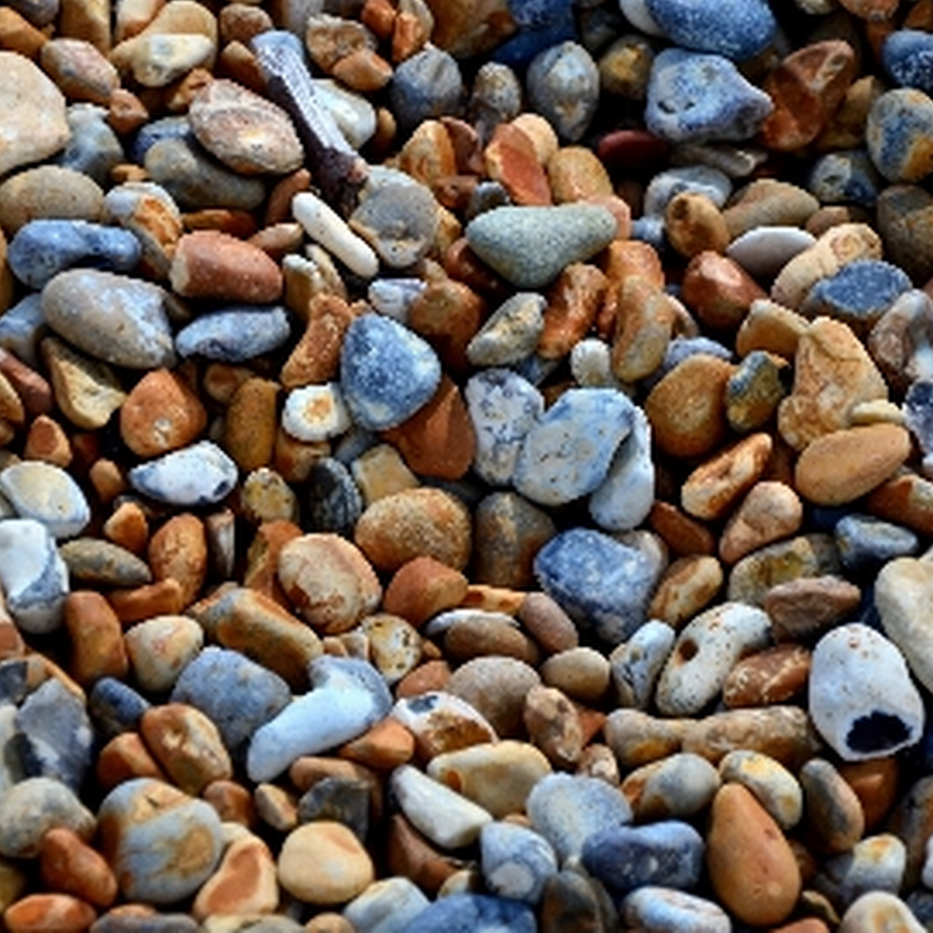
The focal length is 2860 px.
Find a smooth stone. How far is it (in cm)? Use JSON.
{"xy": [538, 239], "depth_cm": 81.1}
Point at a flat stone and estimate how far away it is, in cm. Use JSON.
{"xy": [1, 118], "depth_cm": 82.0}
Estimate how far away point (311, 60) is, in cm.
87.3
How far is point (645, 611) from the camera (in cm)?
78.3
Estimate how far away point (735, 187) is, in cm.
87.6
